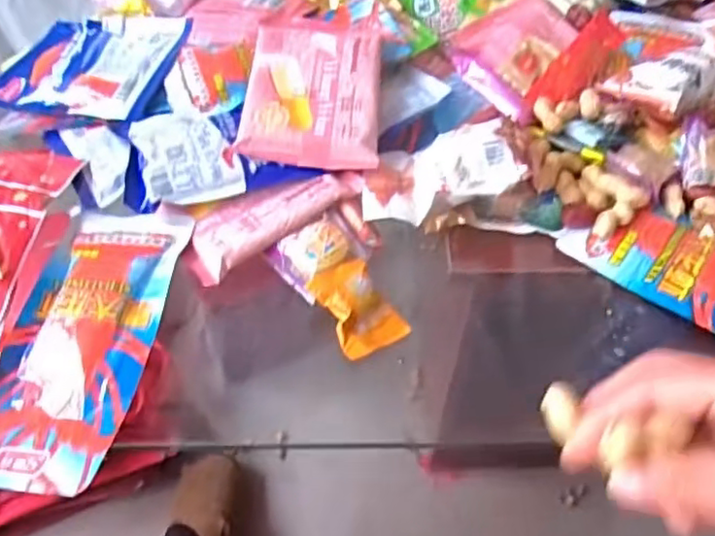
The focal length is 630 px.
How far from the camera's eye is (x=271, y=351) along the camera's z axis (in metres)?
0.887

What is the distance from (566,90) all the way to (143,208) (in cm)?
34.4

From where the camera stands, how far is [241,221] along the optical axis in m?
0.450

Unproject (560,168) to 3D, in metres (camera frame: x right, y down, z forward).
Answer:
(0.152, -0.075, 0.476)

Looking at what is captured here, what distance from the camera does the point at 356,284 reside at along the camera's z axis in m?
0.414

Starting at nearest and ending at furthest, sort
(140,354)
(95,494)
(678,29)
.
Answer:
(140,354), (678,29), (95,494)

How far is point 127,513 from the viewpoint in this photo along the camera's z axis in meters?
0.824

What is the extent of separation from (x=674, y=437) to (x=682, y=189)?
281 millimetres

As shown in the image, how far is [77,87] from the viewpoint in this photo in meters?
0.528

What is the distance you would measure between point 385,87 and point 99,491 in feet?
2.041

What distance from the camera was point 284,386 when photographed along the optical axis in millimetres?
885

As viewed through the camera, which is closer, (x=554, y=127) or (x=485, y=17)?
(x=554, y=127)

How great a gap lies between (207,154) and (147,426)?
457mm

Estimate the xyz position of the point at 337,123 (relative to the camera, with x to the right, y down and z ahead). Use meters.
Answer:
(-0.015, -0.107, 0.471)

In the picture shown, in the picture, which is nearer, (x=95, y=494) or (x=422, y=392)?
(x=95, y=494)

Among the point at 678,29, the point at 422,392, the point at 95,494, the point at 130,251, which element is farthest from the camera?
the point at 422,392

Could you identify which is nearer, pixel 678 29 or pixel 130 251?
pixel 130 251

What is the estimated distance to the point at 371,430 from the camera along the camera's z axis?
0.879 meters

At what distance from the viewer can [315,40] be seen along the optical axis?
50.3cm

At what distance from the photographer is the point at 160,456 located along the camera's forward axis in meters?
0.774

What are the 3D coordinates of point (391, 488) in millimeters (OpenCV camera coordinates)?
(45, 296, 851)

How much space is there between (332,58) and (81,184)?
0.705ft

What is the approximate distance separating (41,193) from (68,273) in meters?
0.068
